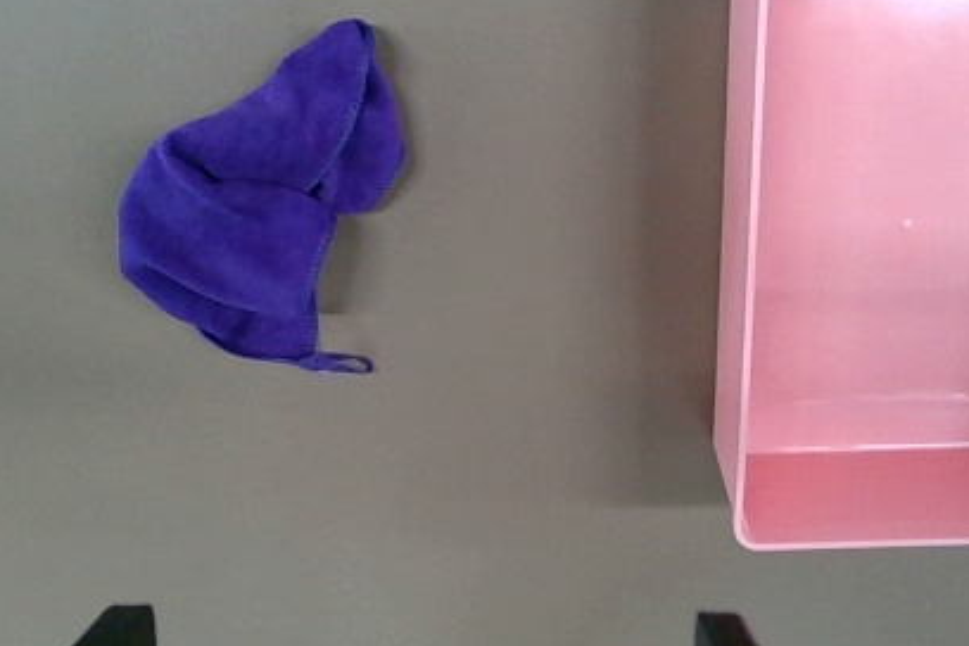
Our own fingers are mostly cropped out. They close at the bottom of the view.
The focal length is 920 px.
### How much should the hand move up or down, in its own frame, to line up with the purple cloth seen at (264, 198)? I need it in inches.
Up: 2.9in.

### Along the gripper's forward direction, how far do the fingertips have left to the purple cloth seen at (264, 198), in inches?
Approximately 14.3in.

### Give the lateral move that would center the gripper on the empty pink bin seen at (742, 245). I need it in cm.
Right: 14.5cm.

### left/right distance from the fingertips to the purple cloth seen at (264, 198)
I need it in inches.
Left: 4.5in.

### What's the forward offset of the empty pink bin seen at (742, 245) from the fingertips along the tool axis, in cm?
Approximately 32.9cm.

